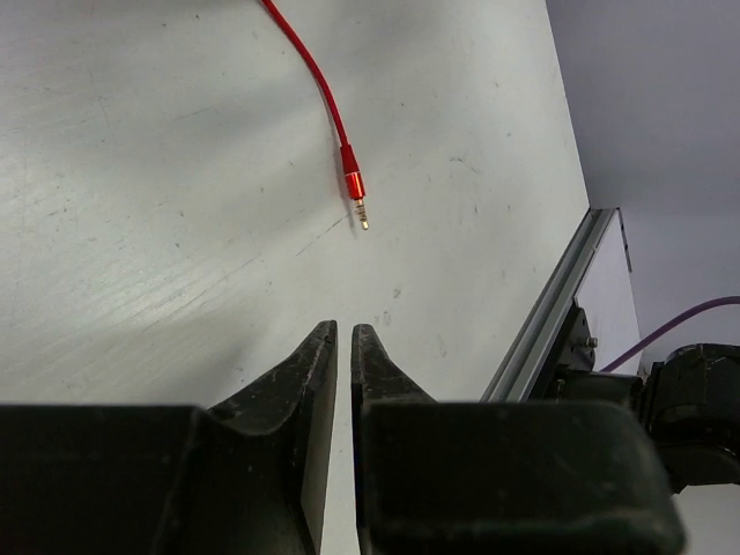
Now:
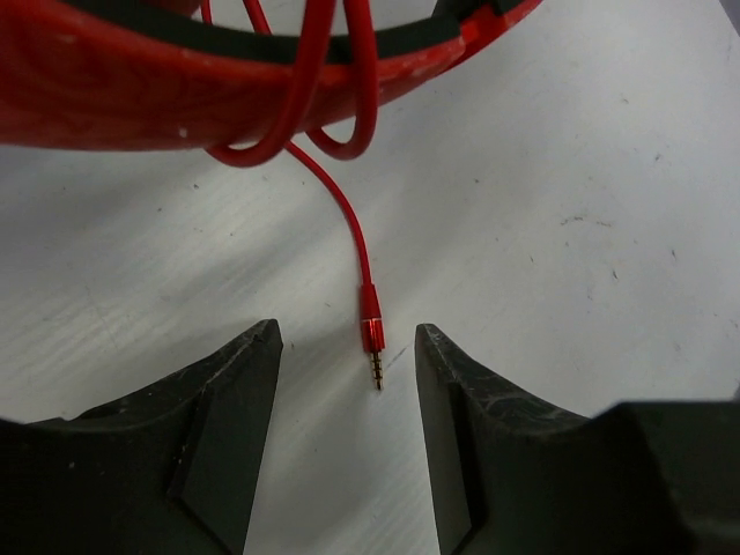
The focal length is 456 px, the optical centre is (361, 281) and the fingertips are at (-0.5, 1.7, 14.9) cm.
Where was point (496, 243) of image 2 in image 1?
[409, 158]
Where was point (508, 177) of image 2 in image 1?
[422, 110]
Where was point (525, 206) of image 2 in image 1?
[430, 137]
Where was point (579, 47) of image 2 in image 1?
[476, 30]
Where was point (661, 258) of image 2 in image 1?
[502, 208]
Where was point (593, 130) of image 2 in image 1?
[476, 97]
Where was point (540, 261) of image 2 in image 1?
[434, 183]
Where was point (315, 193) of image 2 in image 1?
[295, 65]
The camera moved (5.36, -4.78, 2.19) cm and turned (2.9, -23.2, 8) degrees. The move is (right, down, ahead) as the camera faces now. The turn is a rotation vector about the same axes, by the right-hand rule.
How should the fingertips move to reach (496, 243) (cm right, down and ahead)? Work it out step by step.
In image 1: (409, 158)
Lens distortion: small
With the camera's turn undone = (409, 158) rotated by (-2.9, 23.2, -8) degrees = (594, 148)
Shift in x = 594 - 496 = 98 px
Pixels from centre = 594 - 361 = 233 px
Depth = (focal length * move right - pixels from centre * move ahead) / shift = (456 * 5.36 - 233 * 2.19) / 98 = (2444.16 - 510.27) / 98 = 1933.89 / 98 = 19.7 cm
Right of the camera = (x - centre x) * depth / focal length = (496 - 361) * 19.7 / 456 = 5.8 cm
Down from the camera = (y - centre y) * depth / focal length = (243 - 281) * 19.7 / 456 = -1.6 cm
Offset = (right, down, depth) - fingertips = (5.8, -1.6, 19.7) - (-0.5, 1.7, 14.9) = (6.3, -3.3, 4.8) cm
Would closing now pinch that exact spot? no
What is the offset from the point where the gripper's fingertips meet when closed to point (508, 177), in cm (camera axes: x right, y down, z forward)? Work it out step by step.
In image 1: (422, 110)
Lens distortion: small
With the camera's turn undone = (422, 110) rotated by (-2.9, 23.2, -8) degrees = (601, 93)
Shift in x = 601 - 508 = 93 px
Pixels from centre = 601 - 361 = 240 px
Depth = (focal length * move right - pixels from centre * move ahead) / shift = (456 * 5.36 - 240 * 2.19) / 93 = (2444.16 - 525.6) / 93 = 1918.56 / 93 = 20.6 cm
Right of the camera = (x - centre x) * depth / focal length = (508 - 361) * 20.6 / 456 = 6.6 cm
Down from the camera = (y - centre y) * depth / focal length = (177 - 281) * 20.6 / 456 = -4.7 cm
Offset = (right, down, depth) - fingertips = (6.6, -4.7, 20.6) - (-0.5, 1.7, 14.9) = (7.1, -6.4, 5.7) cm
Would closing now pinch that exact spot? no
